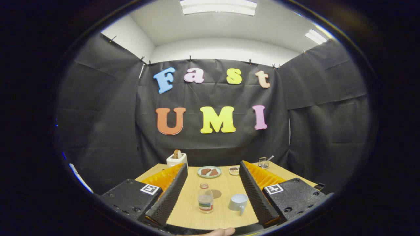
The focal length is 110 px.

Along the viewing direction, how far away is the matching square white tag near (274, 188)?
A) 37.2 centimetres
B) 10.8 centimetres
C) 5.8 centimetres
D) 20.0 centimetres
C
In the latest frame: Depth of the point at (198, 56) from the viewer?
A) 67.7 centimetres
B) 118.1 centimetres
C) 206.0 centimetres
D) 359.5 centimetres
B
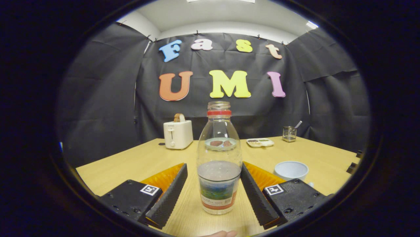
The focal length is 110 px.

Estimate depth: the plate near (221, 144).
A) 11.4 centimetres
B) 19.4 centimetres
A
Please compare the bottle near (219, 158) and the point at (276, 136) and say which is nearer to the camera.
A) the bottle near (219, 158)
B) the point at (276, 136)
A
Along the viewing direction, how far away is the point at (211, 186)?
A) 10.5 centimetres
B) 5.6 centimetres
A
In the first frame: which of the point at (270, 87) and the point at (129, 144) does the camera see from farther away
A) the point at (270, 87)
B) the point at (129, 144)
A
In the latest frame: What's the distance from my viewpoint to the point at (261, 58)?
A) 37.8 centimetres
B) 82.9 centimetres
B
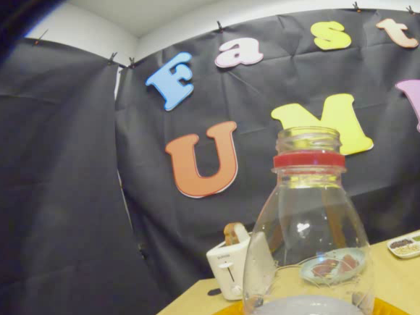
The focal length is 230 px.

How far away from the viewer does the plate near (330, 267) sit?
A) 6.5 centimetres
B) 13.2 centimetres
A
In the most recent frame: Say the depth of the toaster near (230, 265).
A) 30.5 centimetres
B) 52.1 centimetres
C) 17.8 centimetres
B
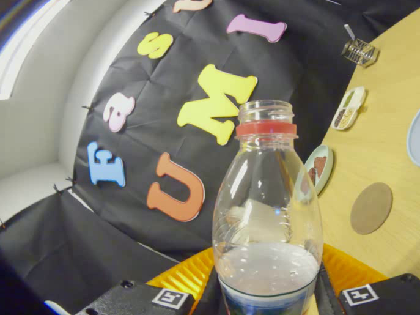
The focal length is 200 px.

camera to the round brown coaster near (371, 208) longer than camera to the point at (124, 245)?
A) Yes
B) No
B
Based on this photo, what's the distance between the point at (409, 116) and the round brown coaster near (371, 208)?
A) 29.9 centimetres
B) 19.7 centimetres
B
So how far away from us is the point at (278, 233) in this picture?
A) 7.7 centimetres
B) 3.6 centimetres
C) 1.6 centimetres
A
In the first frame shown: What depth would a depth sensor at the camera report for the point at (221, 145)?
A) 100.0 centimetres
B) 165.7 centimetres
A
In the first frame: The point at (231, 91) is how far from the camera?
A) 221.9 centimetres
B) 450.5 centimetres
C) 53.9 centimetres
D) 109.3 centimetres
D
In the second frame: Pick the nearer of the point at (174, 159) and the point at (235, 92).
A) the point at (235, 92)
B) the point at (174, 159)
B
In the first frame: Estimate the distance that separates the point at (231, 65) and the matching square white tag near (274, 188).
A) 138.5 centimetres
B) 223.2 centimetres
A
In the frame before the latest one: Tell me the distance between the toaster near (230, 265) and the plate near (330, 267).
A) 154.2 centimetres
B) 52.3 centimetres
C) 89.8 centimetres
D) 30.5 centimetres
B
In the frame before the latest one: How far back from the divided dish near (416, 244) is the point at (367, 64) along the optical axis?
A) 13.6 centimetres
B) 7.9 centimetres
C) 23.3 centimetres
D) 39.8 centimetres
D
